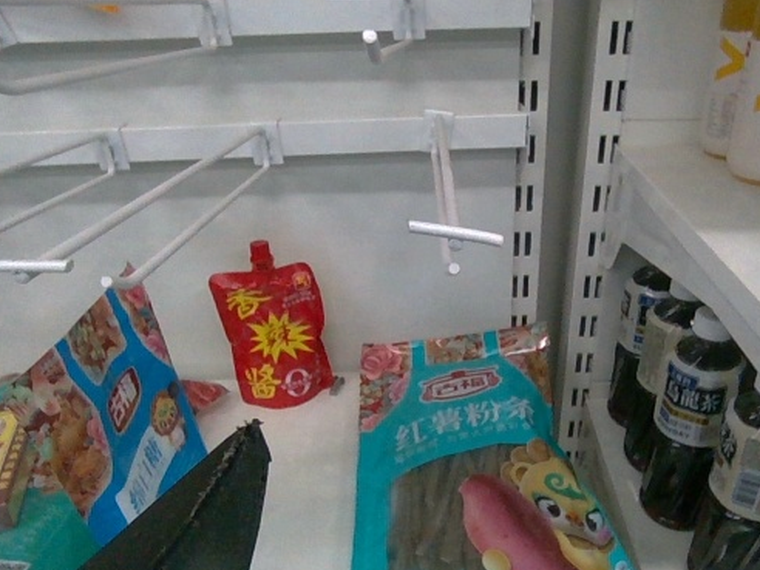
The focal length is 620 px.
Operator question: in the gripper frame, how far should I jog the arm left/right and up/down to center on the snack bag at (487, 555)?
right: 0.010 m, down: 0.283 m
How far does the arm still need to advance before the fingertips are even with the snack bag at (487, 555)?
0.200 m
